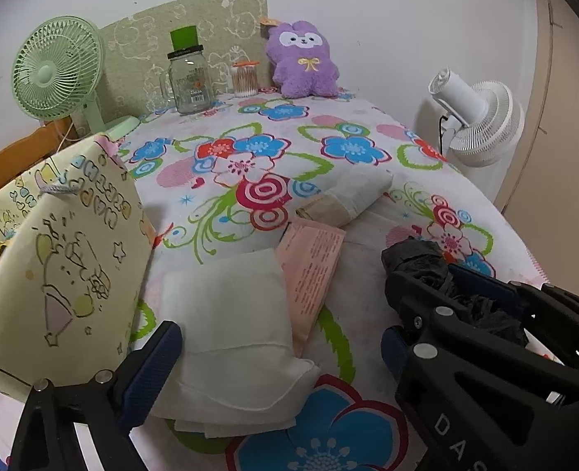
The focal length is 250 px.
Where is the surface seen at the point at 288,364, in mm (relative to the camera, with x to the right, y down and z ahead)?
(0, 53, 95)

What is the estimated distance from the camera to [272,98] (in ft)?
1.543

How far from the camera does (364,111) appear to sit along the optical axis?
396 mm

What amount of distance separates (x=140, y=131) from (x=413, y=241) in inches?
20.17

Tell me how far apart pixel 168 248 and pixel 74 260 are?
3.77 inches

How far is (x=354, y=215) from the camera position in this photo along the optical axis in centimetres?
18.9

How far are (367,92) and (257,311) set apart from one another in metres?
0.709

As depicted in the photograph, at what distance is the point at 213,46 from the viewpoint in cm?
46.1

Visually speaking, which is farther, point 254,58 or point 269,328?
point 254,58

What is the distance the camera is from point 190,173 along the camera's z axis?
0.261 m

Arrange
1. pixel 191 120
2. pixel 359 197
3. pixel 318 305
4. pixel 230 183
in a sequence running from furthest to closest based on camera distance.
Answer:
pixel 191 120, pixel 230 183, pixel 359 197, pixel 318 305

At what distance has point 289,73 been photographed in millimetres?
431

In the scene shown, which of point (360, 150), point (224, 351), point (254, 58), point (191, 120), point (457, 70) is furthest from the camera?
point (457, 70)

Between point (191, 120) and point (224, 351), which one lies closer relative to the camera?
point (224, 351)

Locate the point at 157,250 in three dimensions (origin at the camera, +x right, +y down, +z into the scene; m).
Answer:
(-0.104, 0.011, 0.181)

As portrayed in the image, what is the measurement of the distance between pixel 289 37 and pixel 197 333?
566mm

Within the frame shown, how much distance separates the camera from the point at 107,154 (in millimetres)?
123

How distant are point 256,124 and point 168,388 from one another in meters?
0.354

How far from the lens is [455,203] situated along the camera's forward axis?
0.207 meters

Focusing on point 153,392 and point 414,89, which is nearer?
point 153,392

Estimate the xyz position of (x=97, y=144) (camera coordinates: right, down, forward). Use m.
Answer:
(-0.114, -0.057, 0.113)

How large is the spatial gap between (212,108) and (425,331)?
1.723 feet

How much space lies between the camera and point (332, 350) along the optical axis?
124mm
